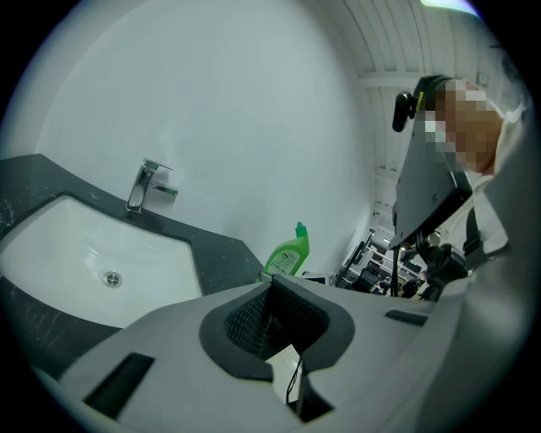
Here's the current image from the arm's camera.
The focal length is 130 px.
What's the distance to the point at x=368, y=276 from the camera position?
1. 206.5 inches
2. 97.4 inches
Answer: 2.
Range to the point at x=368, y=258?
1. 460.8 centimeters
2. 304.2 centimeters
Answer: 2.
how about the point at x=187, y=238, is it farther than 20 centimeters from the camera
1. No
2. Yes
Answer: 2.
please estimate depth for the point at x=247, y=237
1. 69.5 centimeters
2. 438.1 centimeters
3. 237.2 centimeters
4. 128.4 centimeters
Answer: 1.
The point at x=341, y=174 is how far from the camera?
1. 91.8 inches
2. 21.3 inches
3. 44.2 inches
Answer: 3.
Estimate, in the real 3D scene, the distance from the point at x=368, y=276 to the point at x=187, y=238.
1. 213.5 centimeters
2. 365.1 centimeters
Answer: 2.
